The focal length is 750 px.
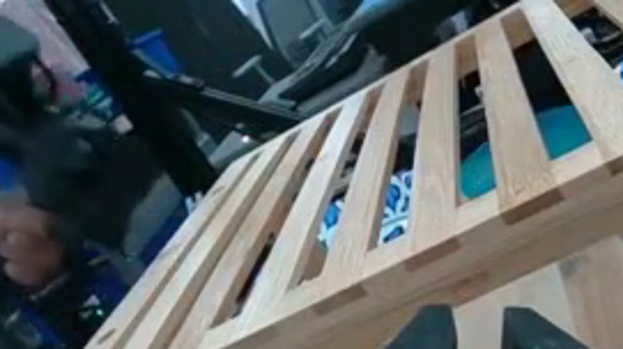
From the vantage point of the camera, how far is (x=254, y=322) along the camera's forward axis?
0.221 m

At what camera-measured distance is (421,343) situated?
3.50 inches

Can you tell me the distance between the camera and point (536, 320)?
0.096 m

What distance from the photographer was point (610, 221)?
177 millimetres

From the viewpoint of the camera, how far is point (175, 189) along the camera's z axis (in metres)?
0.806

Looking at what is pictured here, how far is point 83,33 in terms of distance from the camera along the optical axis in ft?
2.384

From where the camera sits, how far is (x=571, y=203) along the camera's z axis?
17.6 cm
